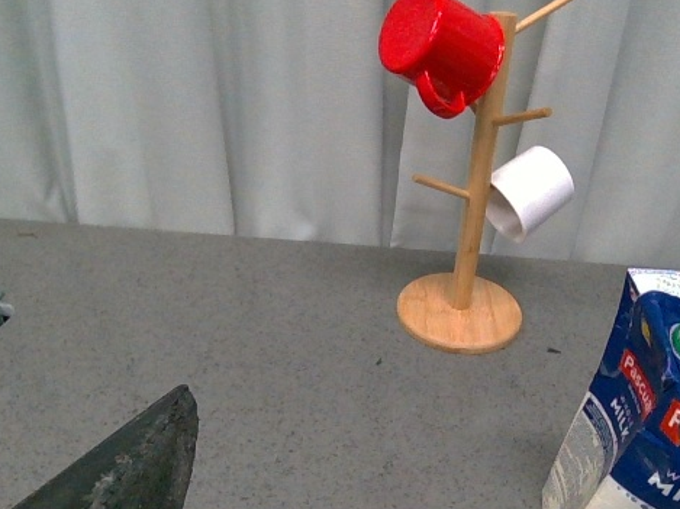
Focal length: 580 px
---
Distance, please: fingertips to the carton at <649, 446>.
around 22.2 cm
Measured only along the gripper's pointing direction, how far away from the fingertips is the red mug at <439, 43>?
around 35.7 cm
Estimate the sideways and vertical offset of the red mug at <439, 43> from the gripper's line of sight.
3.1 cm right, 2.3 cm up
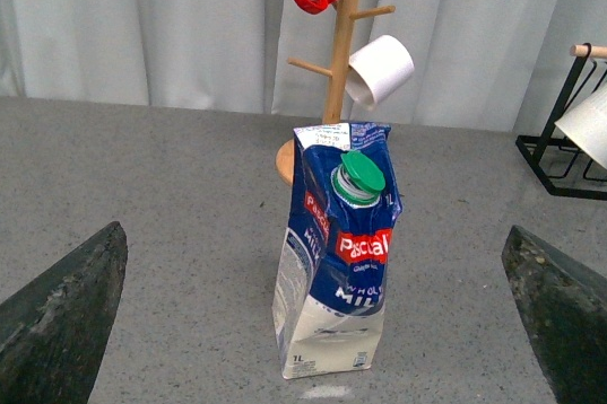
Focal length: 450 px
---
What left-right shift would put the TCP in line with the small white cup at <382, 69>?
12.0 cm right
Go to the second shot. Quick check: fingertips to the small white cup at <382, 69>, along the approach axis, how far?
around 41.8 cm
